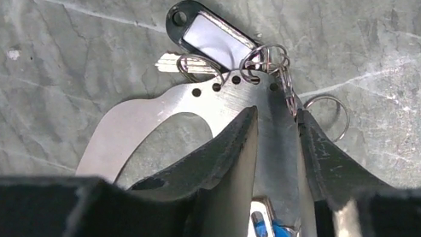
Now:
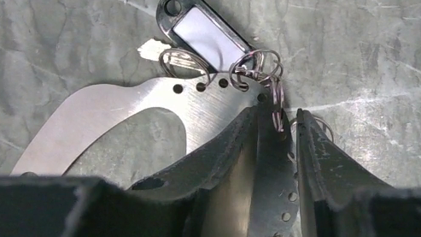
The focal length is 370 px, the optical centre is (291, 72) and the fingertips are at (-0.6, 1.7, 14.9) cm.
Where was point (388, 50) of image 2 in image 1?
[386, 23]
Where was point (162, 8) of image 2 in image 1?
[170, 21]
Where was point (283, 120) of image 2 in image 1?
[297, 104]
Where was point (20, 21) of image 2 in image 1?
[50, 59]
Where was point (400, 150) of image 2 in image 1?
[414, 114]
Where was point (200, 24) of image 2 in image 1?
[206, 29]
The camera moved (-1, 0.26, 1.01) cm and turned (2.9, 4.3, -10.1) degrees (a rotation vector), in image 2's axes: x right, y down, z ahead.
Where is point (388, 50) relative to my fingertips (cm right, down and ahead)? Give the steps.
Same point in image 1: (386, 23)
Lens distortion: small
Without the rotation = (386, 23) rotated by (-2.9, -4.3, 10.1) degrees = (362, 57)
Parallax in x = 362 − 388 = -26 px
Pixels from centre = 362 − 291 = 71 px
Depth = (focal length × move right − pixels from centre × move ahead) ÷ parallax = (370 × (-1) − 71 × 1.01) ÷ (-26) = (-370 − 71.71) ÷ (-26) = -441.71 ÷ (-26) = 17.0 cm
Right of the camera = (x − centre x) × depth ÷ focal length = (388 − 291) × 17.0 ÷ 370 = 4.5 cm
Down from the camera = (y − centre y) × depth ÷ focal length = (50 − 72) × 17.0 ÷ 370 = -1.0 cm
Offset = (right, down, depth) − fingertips = (4.5, -1.0, 17.0) − (-0.6, 1.7, 14.9) = (5.1, -2.7, 2.1) cm
Would closing now pinch that exact spot? no
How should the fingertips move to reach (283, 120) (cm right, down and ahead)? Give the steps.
Same point in image 1: (297, 104)
Lens distortion: small
Without the rotation = (297, 104) rotated by (-2.9, -4.3, 10.1) degrees = (262, 121)
Parallax in x = 262 − 283 = -21 px
Pixels from centre = 262 − 291 = -29 px
Depth = (focal length × move right − pixels from centre × move ahead) ÷ parallax = (370 × (-1) − (-29) × 1.01) ÷ (-21) = (-370 − (-29.29)) ÷ (-21) = -340.71 ÷ (-21) = 16.2 cm
Right of the camera = (x − centre x) × depth ÷ focal length = (283 − 291) × 16.2 ÷ 370 = -0.4 cm
Down from the camera = (y − centre y) × depth ÷ focal length = (120 − 72) × 16.2 ÷ 370 = 2.1 cm
Offset = (right, down, depth) − fingertips = (-0.4, 2.1, 16.2) − (-0.6, 1.7, 14.9) = (0.2, 0.4, 1.3) cm
Would closing now pinch that exact spot? maybe
